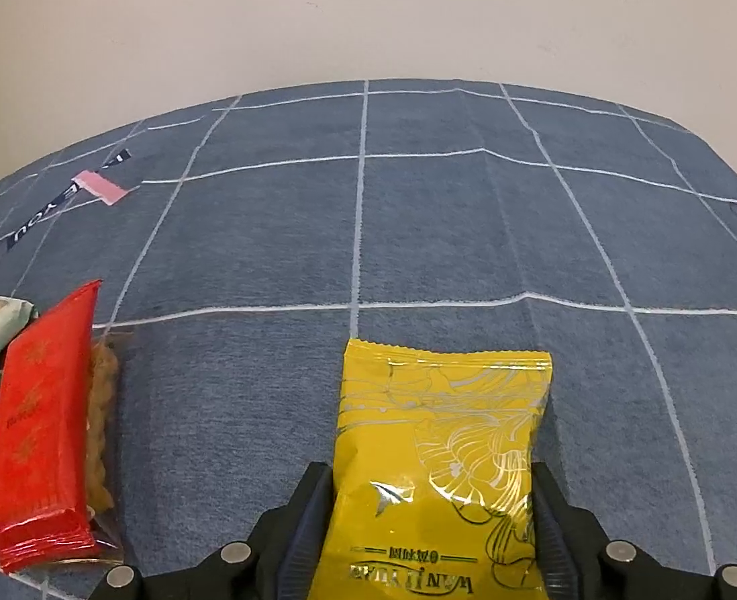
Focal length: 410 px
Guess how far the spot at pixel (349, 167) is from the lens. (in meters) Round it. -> 0.25 meters
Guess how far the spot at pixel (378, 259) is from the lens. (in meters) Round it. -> 0.19 meters
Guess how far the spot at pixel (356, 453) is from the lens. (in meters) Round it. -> 0.11 meters
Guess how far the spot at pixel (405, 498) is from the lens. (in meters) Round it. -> 0.10 meters
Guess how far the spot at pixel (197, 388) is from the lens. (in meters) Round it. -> 0.15 meters
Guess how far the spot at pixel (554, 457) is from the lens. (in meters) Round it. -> 0.12 meters
